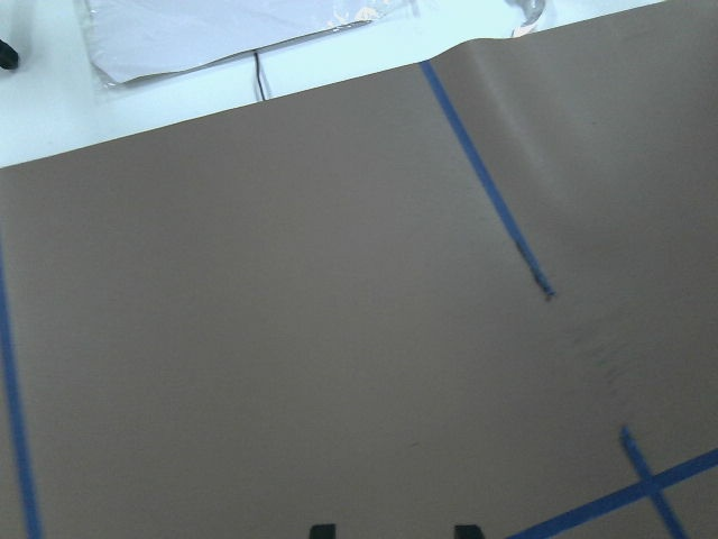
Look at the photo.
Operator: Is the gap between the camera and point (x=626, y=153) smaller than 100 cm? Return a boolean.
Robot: True
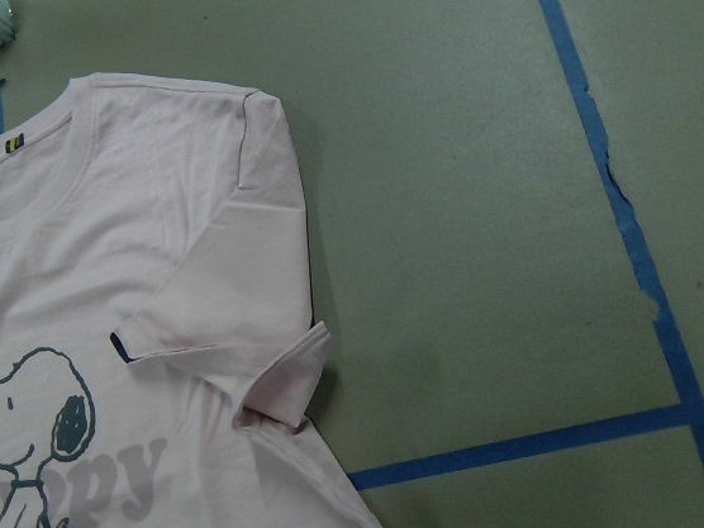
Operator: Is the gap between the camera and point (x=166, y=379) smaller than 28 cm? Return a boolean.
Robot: False
